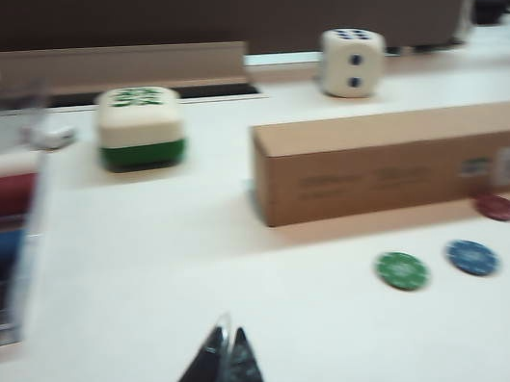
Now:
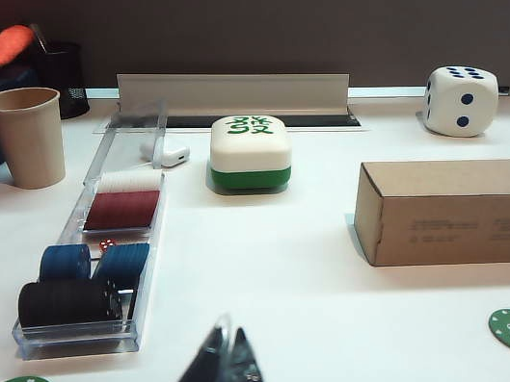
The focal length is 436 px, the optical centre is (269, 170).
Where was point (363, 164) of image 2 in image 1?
[252, 127]
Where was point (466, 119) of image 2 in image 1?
[356, 80]
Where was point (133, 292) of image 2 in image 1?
[9, 281]
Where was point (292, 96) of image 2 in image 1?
[189, 67]
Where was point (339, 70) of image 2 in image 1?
[236, 38]
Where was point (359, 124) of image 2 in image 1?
[257, 92]
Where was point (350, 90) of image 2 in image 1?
[248, 58]
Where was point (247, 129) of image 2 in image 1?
[133, 101]
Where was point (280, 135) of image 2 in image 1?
[170, 105]
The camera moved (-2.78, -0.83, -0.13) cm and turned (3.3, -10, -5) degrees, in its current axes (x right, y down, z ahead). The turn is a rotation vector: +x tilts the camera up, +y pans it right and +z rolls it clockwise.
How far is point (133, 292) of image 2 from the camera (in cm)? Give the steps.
Same point in image 1: (9, 281)
Lens distortion: small
Without the rotation = (9, 281) rotated by (-3.3, 10, 5) degrees = (92, 279)
Disparity in x = 92 - 133 = -41 px
Pixels from centre = 92 - 269 = -177 px
Depth = (focal length · move right - pixels from centre · move ahead) / disparity = (436 · (-2.78) - (-177) · (-0.13)) / (-41) = (-1212.08 - 23.01) / (-41) = -1235.09 / (-41) = 30.1 cm
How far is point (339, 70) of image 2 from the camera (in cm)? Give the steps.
Same point in image 1: (236, 38)
Lens distortion: small
Without the rotation = (236, 38) rotated by (-3.3, 10, 5) degrees = (323, 65)
Disparity in x = 323 - 339 = -16 px
Pixels from centre = 323 - 269 = 54 px
Depth = (focal length · move right - pixels from centre · move ahead) / disparity = (436 · (-2.78) - 54 · (-0.13)) / (-16) = (-1212.08 - (-7.02)) / (-16) = -1205.06 / (-16) = 75.3 cm
